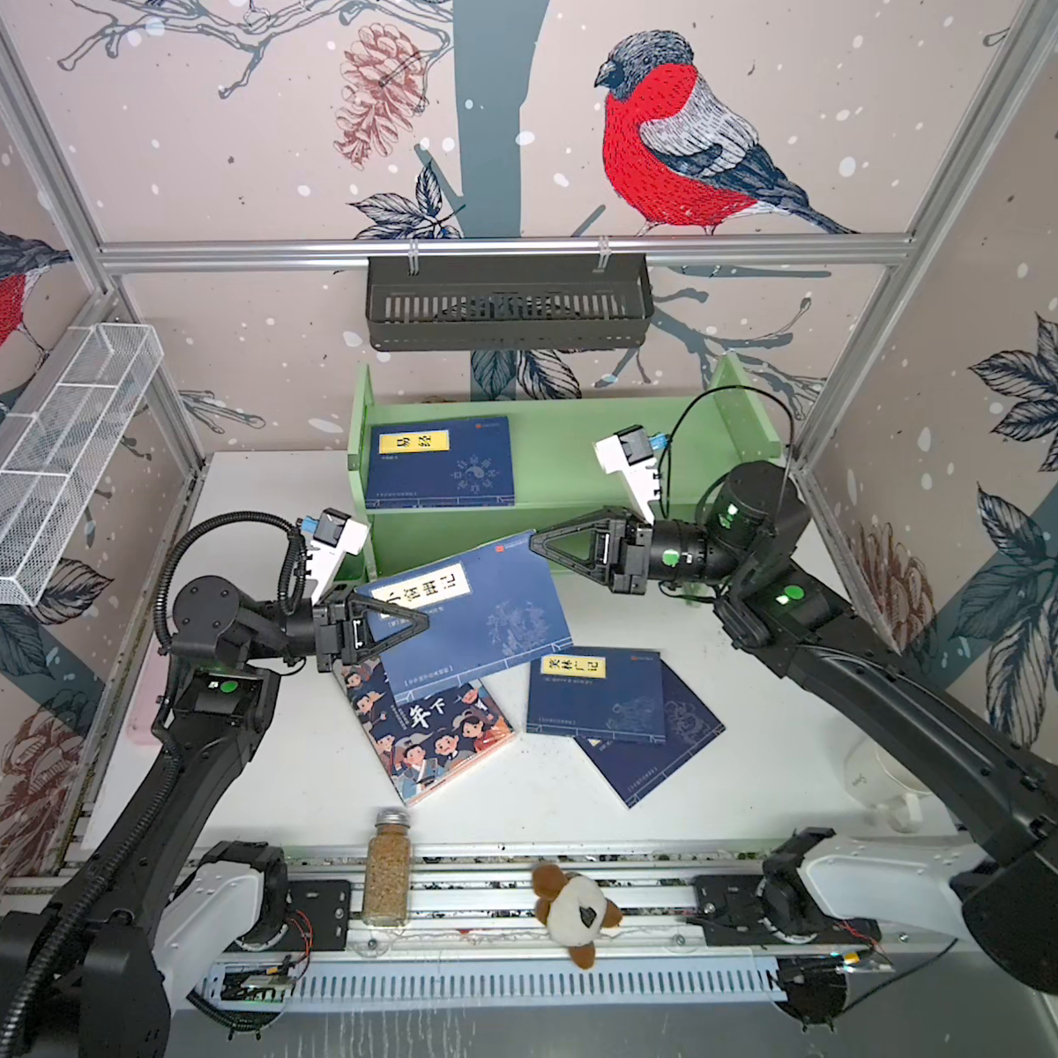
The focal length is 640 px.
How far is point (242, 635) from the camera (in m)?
0.564
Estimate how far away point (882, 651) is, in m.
0.506
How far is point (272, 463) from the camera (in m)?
1.232
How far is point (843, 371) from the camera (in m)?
1.105
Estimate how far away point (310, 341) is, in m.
1.081
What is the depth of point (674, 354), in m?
1.110
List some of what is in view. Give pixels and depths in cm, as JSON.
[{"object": "brown white plush toy", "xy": [565, 902], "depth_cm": 73.2}, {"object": "dark hanging perforated basket", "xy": [448, 301], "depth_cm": 107.7}, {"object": "glass jar of grains", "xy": [389, 861], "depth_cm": 74.0}, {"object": "dark blue bottom book", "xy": [634, 768], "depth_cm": 84.5}, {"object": "white wire mesh tray", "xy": [46, 493], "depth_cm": 76.3}]
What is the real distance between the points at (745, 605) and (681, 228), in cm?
64.0
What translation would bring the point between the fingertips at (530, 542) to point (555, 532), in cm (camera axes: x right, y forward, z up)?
2.3, -1.1, 1.0
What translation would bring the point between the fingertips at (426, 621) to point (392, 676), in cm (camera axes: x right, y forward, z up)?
-3.3, -0.4, -5.4
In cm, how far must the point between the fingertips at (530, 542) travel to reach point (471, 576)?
6.5
